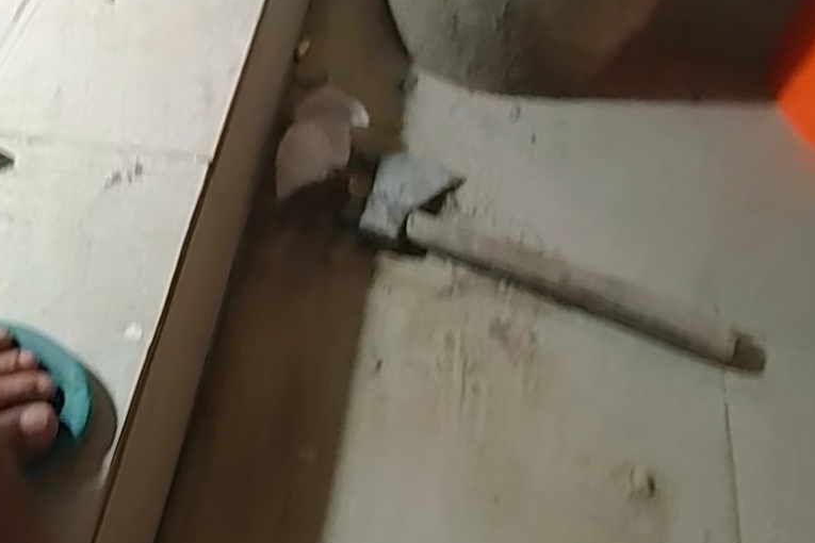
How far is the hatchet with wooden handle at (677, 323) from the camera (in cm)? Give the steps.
Edge pixels: (360, 207), (765, 350)
Real size ≈ 35.6 cm
Size in the image = √((765 - 360)² + (350 - 207)²) = 430 px
Focal length ≈ 720 px
Depth = focal length · real size / size in the image = 720 · 35.6 / 430 = 59.6 cm
